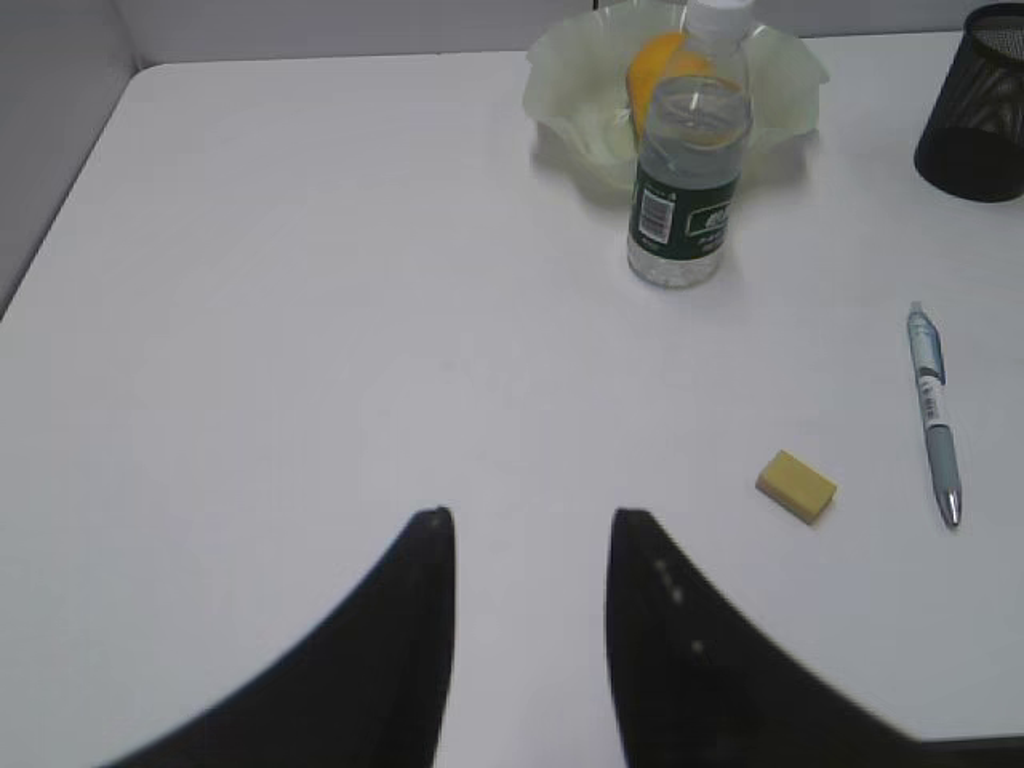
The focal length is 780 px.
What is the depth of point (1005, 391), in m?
0.431
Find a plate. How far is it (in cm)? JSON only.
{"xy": [567, 96], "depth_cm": 59.2}
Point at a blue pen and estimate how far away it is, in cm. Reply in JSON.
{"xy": [932, 412], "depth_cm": 41.5}
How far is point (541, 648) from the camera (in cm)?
34.7
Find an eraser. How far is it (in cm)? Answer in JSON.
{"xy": [797, 487], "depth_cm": 38.5}
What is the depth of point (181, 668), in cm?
34.7
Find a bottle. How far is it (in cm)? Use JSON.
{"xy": [690, 176], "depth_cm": 42.8}
